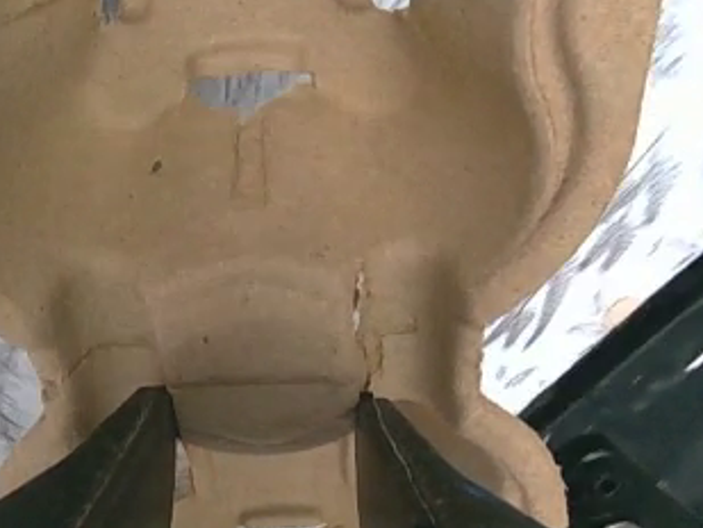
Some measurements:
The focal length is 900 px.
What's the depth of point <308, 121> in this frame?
about 15.2cm
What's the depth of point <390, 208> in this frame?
about 14.0cm
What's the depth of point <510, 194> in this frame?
about 12.9cm
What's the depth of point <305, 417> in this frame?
about 14.0cm
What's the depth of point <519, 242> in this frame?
about 12.8cm
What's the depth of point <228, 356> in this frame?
about 13.5cm
